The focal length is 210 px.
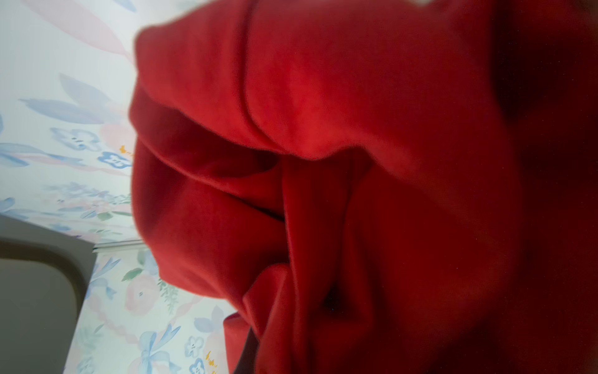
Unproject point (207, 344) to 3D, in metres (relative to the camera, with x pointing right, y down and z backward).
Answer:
(-0.269, 0.519, -0.733)

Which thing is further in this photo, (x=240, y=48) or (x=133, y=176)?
(x=133, y=176)

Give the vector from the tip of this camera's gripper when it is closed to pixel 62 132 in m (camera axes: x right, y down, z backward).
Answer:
(-0.344, -0.129, -0.230)

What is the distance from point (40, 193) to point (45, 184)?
6.5cm

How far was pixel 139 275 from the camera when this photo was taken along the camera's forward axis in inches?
31.55

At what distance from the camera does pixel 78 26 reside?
207 mm

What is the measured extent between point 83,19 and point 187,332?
850 millimetres

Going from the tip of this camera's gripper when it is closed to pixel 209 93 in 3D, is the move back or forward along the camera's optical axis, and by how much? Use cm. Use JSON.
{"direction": "back", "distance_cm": 3.6}

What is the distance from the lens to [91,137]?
0.34 meters

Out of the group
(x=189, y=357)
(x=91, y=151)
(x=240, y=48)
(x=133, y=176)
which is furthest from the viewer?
(x=189, y=357)

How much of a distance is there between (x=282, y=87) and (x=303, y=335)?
7.0 cm

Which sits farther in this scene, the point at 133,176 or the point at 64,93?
the point at 64,93

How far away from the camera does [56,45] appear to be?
0.22 meters

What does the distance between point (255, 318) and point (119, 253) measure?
1002 millimetres

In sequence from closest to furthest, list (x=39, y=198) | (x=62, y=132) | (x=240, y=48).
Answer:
(x=240, y=48) < (x=62, y=132) < (x=39, y=198)

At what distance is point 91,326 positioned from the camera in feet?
2.42

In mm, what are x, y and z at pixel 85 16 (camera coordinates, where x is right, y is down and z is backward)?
(-190, -153, -200)

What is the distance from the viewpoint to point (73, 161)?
1.268 feet

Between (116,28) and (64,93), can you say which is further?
(64,93)

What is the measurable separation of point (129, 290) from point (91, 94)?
2.548 feet

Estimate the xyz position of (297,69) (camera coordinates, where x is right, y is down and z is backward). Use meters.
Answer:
(0.003, -0.027, -0.052)

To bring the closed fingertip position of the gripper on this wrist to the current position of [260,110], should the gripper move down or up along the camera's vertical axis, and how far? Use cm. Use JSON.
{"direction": "up", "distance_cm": 6.9}

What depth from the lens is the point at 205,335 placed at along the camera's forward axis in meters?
0.74

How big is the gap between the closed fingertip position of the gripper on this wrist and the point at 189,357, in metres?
0.86

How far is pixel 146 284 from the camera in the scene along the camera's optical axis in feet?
2.60

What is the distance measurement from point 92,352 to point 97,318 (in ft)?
0.32

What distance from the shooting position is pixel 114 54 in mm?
227
